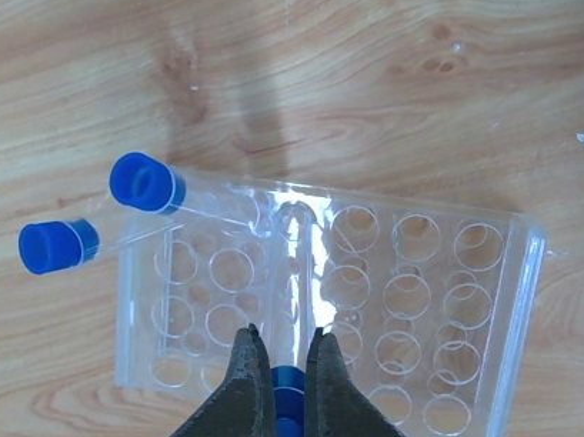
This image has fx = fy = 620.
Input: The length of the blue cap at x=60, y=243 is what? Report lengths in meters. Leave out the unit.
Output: 0.019
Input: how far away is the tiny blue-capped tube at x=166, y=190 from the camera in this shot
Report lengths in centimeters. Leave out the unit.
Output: 14.9
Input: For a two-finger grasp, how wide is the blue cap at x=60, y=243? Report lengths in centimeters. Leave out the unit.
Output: 1.2
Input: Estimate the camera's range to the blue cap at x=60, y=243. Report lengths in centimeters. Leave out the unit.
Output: 15.1
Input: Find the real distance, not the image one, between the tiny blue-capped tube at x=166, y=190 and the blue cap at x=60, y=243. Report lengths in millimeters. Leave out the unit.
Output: 29
